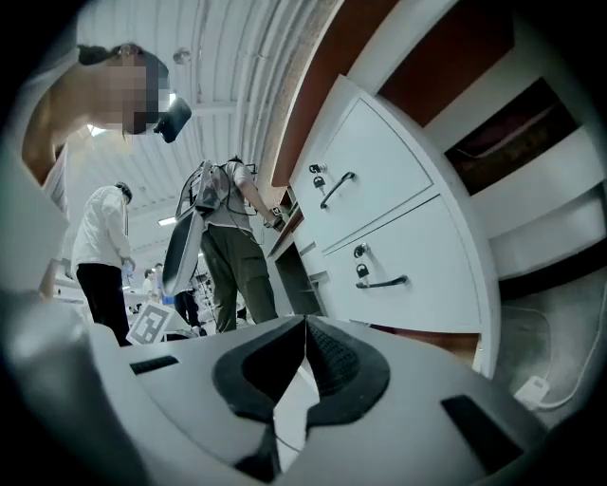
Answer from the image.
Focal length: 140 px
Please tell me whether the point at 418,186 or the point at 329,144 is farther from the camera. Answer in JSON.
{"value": "point at 329,144"}
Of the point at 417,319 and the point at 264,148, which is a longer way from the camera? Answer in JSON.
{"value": "point at 264,148"}
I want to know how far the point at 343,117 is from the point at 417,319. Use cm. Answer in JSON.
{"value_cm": 36.4}
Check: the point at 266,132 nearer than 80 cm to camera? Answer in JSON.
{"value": false}
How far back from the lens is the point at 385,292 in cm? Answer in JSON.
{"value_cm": 23.5}
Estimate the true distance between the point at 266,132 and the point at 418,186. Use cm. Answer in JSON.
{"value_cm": 243.5}
